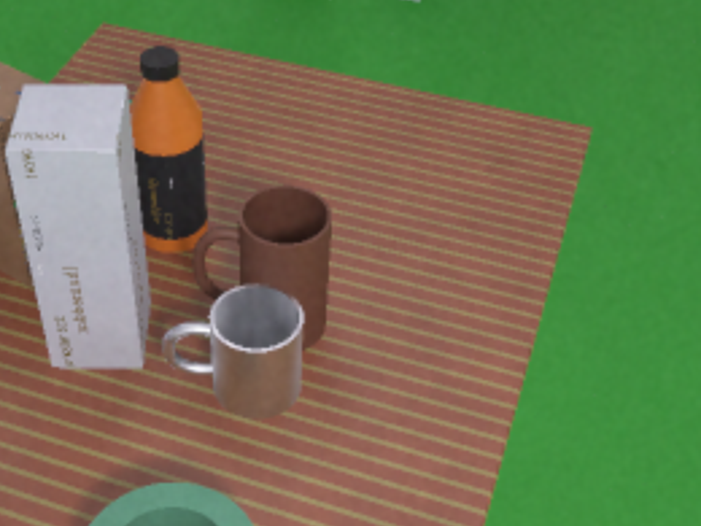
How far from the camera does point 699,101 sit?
243.1 centimetres

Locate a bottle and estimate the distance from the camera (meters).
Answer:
(168, 155), 0.842 meters

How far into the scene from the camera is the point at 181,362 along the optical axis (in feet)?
2.588

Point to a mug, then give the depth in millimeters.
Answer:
(249, 370), 752 millimeters

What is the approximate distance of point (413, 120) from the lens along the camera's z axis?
1.071 metres

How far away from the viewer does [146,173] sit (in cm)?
85.8

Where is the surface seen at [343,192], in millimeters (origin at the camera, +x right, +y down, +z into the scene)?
(-7, -64, 985)

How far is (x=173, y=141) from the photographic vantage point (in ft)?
2.740

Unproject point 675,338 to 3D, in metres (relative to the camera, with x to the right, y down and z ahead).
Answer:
(0.562, 0.133, 1.905)

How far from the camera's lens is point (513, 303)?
2.933 ft

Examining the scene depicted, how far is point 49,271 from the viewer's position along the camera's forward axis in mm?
742

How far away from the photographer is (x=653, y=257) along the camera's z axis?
2053 millimetres
